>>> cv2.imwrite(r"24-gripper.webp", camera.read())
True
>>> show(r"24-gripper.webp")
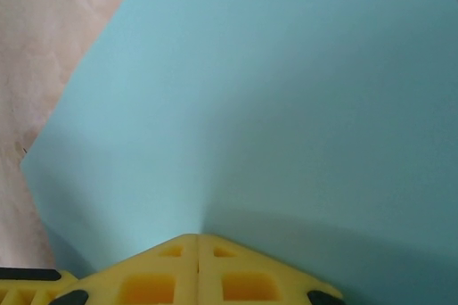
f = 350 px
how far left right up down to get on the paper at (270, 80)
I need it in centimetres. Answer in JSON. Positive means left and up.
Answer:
{"left_cm": -1.4, "up_cm": 4.9}
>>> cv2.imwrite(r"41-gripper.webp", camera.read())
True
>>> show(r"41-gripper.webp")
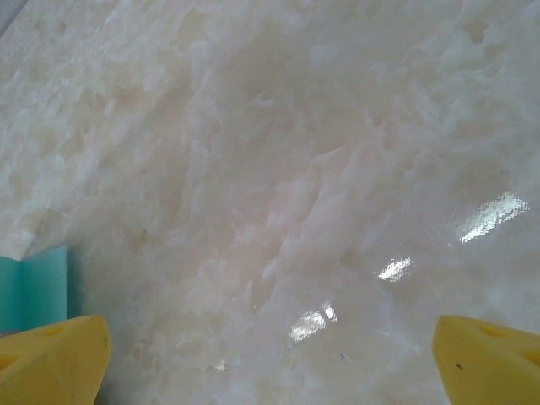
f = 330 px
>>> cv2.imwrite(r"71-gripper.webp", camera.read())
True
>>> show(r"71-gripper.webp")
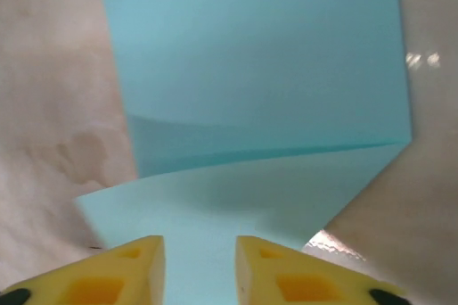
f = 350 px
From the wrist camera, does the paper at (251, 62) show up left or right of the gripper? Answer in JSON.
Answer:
{"answer": "right"}
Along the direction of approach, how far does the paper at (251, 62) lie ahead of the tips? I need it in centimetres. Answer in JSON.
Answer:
{"answer_cm": 3.0}
